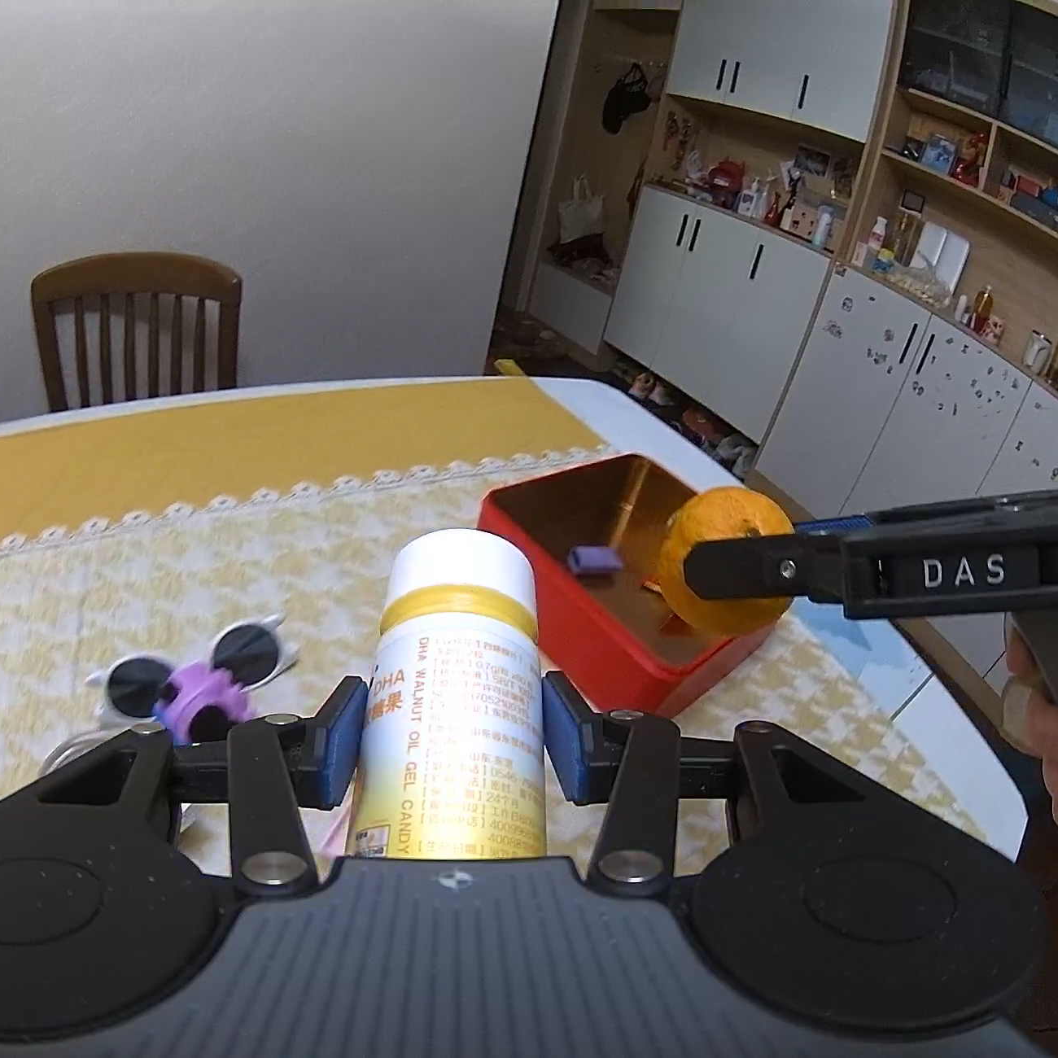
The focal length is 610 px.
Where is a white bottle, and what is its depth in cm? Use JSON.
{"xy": [452, 762], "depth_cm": 11.0}
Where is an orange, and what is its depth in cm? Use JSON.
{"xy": [728, 512], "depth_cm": 18.6}
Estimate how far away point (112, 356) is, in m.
1.058
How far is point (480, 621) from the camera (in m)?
0.139
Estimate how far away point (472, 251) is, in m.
1.348
